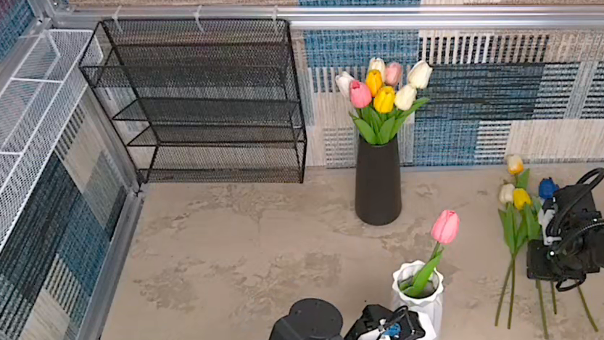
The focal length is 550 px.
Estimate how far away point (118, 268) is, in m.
1.092
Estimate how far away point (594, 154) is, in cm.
128.7
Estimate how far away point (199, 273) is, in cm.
107.0
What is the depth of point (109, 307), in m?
1.023
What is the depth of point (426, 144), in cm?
124.0
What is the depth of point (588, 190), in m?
0.869
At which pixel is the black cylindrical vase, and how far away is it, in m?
(378, 190), 1.124 m
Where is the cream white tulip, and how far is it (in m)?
(420, 72), 0.928 m
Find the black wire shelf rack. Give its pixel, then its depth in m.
(193, 101), 1.131 m
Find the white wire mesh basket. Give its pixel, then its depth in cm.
(55, 76), 91.3 cm
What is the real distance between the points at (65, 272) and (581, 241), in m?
0.889
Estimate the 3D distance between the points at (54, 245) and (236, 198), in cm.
35.7
